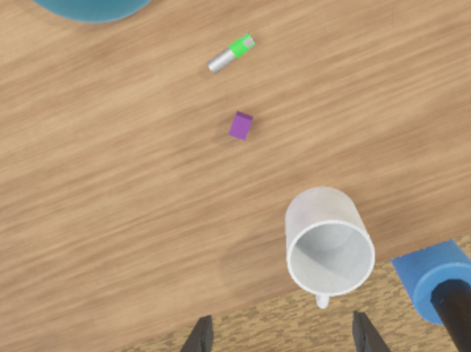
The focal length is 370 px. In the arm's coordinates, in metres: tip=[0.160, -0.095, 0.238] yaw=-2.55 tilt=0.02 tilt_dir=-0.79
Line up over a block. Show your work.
Block: pixel (240, 125)
Going straight down, the gripper lands at: (278, 153)
Error right in the picture: about -0.038 m
Error up in the picture: about 0.036 m
Picture right, in the arm's axes = (cos(yaw), sin(yaw)) = (cos(-2.55), sin(-2.55)) = (-0.830, -0.558)
Picture up, in the arm's axes = (-sin(yaw), cos(yaw)) = (0.558, -0.830)
Move = error right * picture right + error up * picture up = -0.038 * (-0.830, -0.558) + 0.036 * (0.558, -0.830) = (0.052, -0.009) m
Target = tip + move = (0.160, -0.095) + (0.052, -0.009) = (0.212, -0.104) m
Distance to move = sqrt(0.052^2 + (-0.009)^2) = 0.053 m
Lined up before the move (within 0.02 m)? 0.053 >= 0.02, so no
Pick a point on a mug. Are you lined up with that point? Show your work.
Mug: pixel (329, 245)
Going straight down, the gripper lands at: (278, 153)
Error right in the picture: about 0.056 m
Error up in the picture: about -0.114 m
Picture right, in the arm's axes = (cos(yaw), sin(yaw)) = (cos(-2.55), sin(-2.55)) = (-0.830, -0.558)
Picture up, in the arm's axes = (-sin(yaw), cos(yaw)) = (0.558, -0.830)
Move = error right * picture right + error up * picture up = 0.056 * (-0.830, -0.558) + (-0.114) * (0.558, -0.830) = (-0.110, 0.063) m
Target = tip + move = (0.160, -0.095) + (-0.110, 0.063) = (0.050, -0.032) m
Distance to move = sqrt((-0.110)^2 + 0.063^2) = 0.127 m
Lined up (within 0.02 m)? 0.127 >= 0.02, so no
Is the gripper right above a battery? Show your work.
Battery: pixel (231, 53)
Going straight down, the gripper lands at: (278, 153)
Error right in the picture: about -0.043 m
Error up in the picture: about 0.106 m
Picture right, in the arm's axes = (cos(yaw), sin(yaw)) = (cos(-2.55), sin(-2.55)) = (-0.830, -0.558)
Picture up, in the arm's axes = (-sin(yaw), cos(yaw)) = (0.558, -0.830)
Move = error right * picture right + error up * picture up = -0.043 * (-0.830, -0.558) + 0.106 * (0.558, -0.830) = (0.095, -0.064) m
Target = tip + move = (0.160, -0.095) + (0.095, -0.064) = (0.255, -0.159) m
Distance to move = sqrt(0.095^2 + (-0.064)^2) = 0.115 m
Lined up (within 0.02 m)? 0.115 >= 0.02, so no
